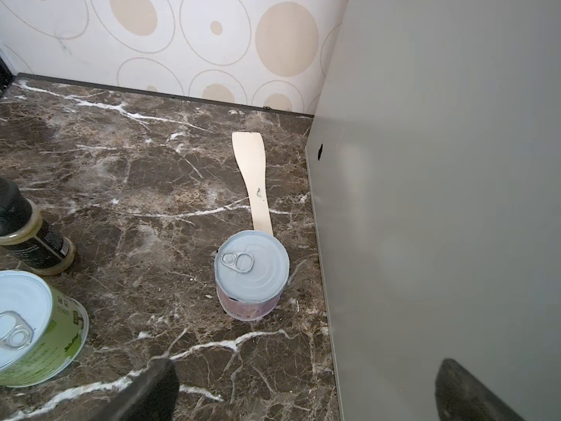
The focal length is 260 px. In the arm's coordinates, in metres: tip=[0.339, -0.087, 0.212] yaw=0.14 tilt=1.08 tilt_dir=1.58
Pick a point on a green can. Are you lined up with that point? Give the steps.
Green can: pixel (12, 328)
Going straight down, the gripper lands at: (256, 403)
Error right in the picture ≈ -0.190 m
Error up in the picture ≈ 0.042 m
Picture right, in the arm's axes = (cos(yaw), sin(yaw)) = (cos(0.14), sin(0.14)) = (0.990, 0.140)
Picture up, in the arm's axes = (-sin(yaw), cos(yaw)) = (-0.140, 0.990)
Move = error right × picture right + error up × picture up = -0.190 × (0.990, 0.140) + 0.042 × (-0.140, 0.990) = (-0.194, 0.015) m
Goal = tip + move = (0.339, -0.087) + (-0.194, 0.015) = (0.145, -0.072) m
Distance to move = √((-0.194)² + 0.015²) = 0.195 m
Lined up (within 0.02 m)? 0.195 ≥ 0.02, so no
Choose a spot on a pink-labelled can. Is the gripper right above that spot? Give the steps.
Pink-labelled can: pixel (251, 264)
Going straight down, the gripper lands at: (256, 403)
Error right in the picture ≈ -0.021 m
Error up in the picture ≈ 0.109 m
Picture right, in the arm's axes = (cos(yaw), sin(yaw)) = (cos(0.14), sin(0.14)) = (0.990, 0.140)
Picture up, in the arm's axes = (-sin(yaw), cos(yaw)) = (-0.140, 0.990)
Move = error right × picture right + error up × picture up = -0.021 × (0.990, 0.140) + 0.109 × (-0.140, 0.990) = (-0.036, 0.105) m
Goal = tip + move = (0.339, -0.087) + (-0.036, 0.105) = (0.303, 0.018) m
Distance to move = √((-0.036)² + 0.105²) = 0.111 m
Lined up (within 0.02 m)? 0.111 ≥ 0.02, so no
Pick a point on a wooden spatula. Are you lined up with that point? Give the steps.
Wooden spatula: pixel (245, 141)
Going straight down, the gripper lands at: (256, 403)
Error right in the picture ≈ -0.051 m
Error up in the picture ≈ 0.337 m
Picture right, in the arm's axes = (cos(yaw), sin(yaw)) = (cos(0.14), sin(0.14)) = (0.990, 0.140)
Picture up, in the arm's axes = (-sin(yaw), cos(yaw)) = (-0.140, 0.990)
Move = error right × picture right + error up × picture up = -0.051 × (0.990, 0.140) + 0.337 × (-0.140, 0.990) = (-0.098, 0.326) m
Goal = tip + move = (0.339, -0.087) + (-0.098, 0.326) = (0.241, 0.239) m
Distance to move = √((-0.098)² + 0.326²) = 0.340 m
Lined up (within 0.02 m)? 0.340 ≥ 0.02, so no
